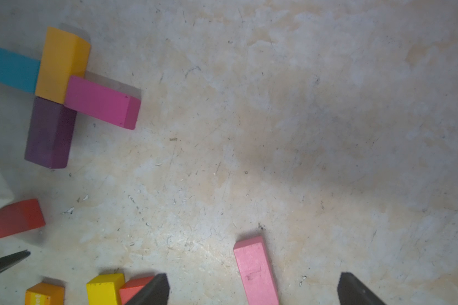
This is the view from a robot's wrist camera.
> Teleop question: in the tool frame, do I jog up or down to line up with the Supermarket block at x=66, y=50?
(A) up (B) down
A
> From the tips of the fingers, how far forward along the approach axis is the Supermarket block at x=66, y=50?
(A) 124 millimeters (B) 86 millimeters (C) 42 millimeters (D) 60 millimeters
A
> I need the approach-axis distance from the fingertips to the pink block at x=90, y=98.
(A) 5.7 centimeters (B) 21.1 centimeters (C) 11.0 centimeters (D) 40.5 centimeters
C
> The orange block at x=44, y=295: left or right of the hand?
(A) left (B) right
A
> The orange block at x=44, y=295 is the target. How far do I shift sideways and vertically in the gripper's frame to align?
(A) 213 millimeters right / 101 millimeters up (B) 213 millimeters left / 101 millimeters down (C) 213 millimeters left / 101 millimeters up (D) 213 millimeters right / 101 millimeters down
B
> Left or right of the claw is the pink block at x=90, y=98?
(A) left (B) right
A
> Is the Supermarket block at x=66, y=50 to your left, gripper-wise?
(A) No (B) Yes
B
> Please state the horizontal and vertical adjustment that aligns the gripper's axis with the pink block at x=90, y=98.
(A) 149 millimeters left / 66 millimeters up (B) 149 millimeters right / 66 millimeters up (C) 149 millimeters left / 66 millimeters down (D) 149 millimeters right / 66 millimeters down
A
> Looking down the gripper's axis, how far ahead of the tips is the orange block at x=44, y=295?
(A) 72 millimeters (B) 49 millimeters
B
